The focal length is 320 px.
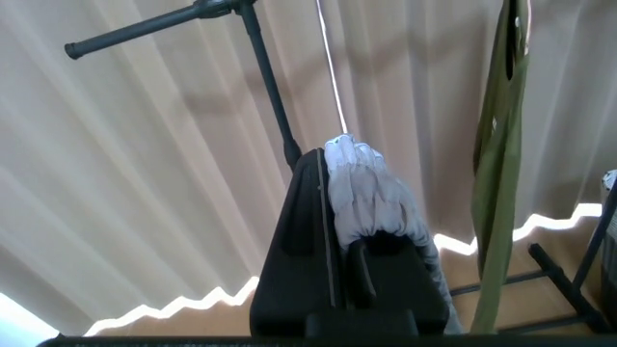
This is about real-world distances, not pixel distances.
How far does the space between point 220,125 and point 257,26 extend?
431mm

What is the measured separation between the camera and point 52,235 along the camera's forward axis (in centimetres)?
101.9

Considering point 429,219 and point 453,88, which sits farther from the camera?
point 429,219

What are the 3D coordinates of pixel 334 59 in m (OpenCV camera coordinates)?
(0.067, -0.271, 0.759)

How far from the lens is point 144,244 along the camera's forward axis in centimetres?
108.4

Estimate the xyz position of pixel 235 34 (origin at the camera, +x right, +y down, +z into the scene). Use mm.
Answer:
(-157, -306, 699)

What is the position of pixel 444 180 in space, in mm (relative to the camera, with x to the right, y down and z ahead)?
(470, 31, 1061)

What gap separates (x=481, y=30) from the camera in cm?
77.7

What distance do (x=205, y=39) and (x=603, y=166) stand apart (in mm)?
1331

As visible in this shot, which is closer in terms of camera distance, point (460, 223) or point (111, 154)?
point (111, 154)

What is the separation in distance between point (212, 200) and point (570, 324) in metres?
1.18

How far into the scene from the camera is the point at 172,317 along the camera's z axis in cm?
132.8

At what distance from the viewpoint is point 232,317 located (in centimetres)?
127.4

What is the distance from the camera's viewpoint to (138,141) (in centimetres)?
85.0

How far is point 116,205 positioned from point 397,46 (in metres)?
0.94

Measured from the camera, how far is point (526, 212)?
1182mm

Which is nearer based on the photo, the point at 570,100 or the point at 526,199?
the point at 570,100

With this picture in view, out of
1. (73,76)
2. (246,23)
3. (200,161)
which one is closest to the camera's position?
(246,23)

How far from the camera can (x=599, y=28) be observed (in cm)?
79.8

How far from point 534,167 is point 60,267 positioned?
5.544 ft

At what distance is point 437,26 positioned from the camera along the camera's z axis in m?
0.75

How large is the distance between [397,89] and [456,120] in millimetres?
230

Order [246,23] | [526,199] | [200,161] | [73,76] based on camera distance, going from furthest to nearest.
[526,199], [200,161], [73,76], [246,23]
